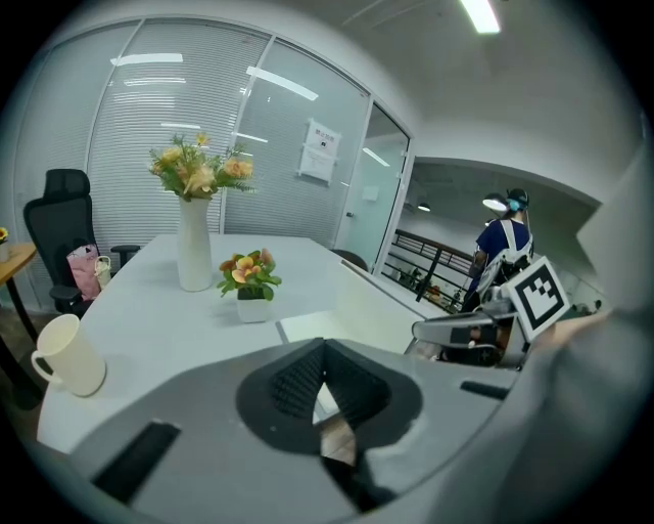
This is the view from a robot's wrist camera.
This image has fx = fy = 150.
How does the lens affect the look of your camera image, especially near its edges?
The wide fisheye lens bends straight lines and leaves the corners dark.

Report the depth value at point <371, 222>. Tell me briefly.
About 229.6 cm from the camera.

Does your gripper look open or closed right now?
Closed, or nearly so

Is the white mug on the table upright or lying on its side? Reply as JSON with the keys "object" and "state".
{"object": "white mug", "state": "upright"}

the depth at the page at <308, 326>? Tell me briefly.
Somewhere near 32.3 cm.

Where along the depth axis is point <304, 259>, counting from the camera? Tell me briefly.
73.7 cm or so.

